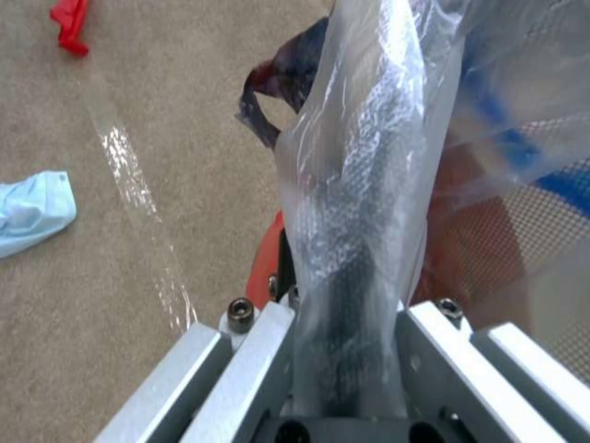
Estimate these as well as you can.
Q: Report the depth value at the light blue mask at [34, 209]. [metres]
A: About 0.399 metres.
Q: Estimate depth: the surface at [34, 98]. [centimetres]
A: About 49.1 centimetres.
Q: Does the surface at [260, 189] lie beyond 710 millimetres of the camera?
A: Nope.
